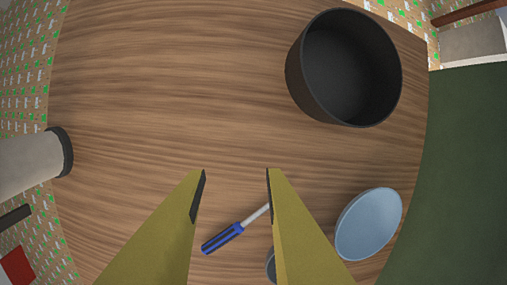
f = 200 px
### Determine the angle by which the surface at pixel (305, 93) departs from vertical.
0°.

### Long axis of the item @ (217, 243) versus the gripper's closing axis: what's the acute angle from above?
38°.

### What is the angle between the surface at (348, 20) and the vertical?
1°.

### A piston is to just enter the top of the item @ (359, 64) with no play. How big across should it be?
5.3 inches.

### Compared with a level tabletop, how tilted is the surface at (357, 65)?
0°.

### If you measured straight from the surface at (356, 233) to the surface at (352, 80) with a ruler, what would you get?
9.8 inches.

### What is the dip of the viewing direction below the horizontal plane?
81°.

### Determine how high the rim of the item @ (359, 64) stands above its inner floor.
2.6 inches.

